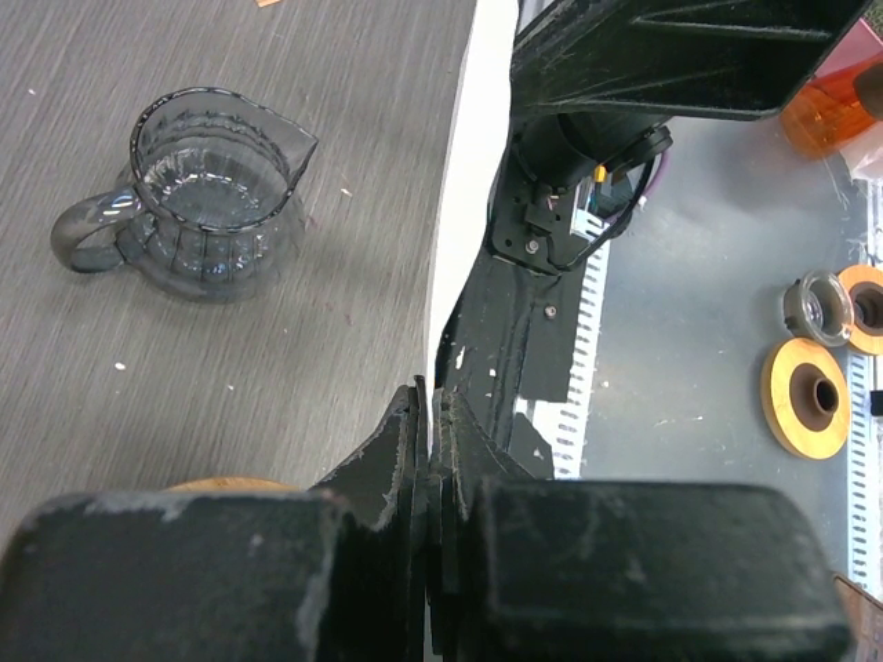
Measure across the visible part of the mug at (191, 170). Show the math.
Actual size ~ 11.4 cm
Edge pixels: (163, 288), (212, 89)
Size in pixels = sqrt((212 - 163)**2 + (288 - 89)**2) = 205 px
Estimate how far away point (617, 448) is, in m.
0.443
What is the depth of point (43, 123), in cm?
31.8
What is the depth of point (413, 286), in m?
0.397
